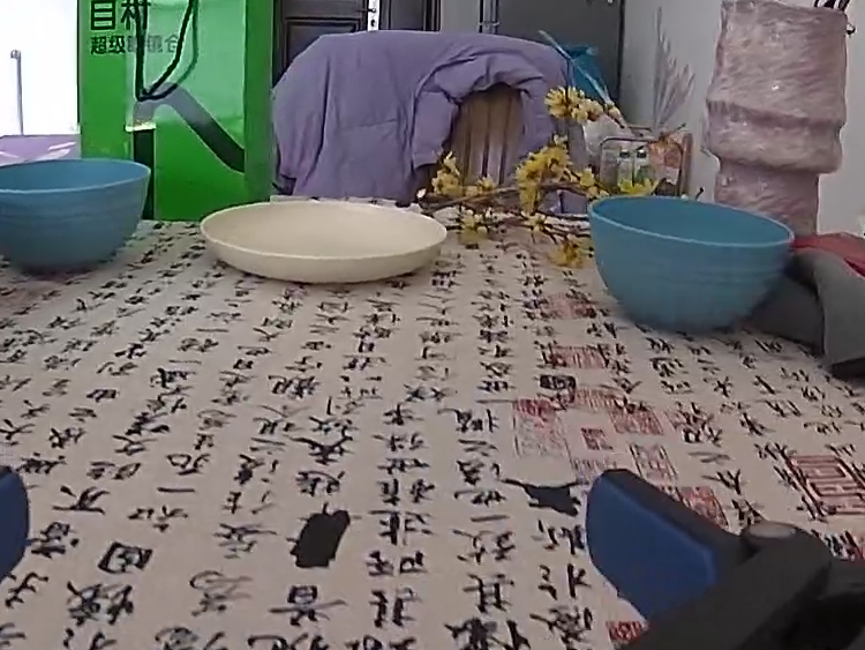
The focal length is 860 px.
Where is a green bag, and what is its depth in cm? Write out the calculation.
Pixel: (177, 20)
Opposite edges: (79, 79), (270, 79)
Apparent size = 270 − 79 = 191 px
True size ≈ 18.8 cm
Depth = focal length × true size / apparent size = 860 × 18.8 / 191 = 84.6 cm
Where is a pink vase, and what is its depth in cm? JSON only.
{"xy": [779, 76], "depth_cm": 65.1}
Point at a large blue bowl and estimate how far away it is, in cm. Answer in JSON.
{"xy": [683, 264], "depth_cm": 49.9}
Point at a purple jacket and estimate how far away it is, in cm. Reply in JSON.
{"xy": [362, 103], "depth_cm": 142.9}
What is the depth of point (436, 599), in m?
0.282
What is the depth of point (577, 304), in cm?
59.5
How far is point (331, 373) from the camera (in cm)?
47.5
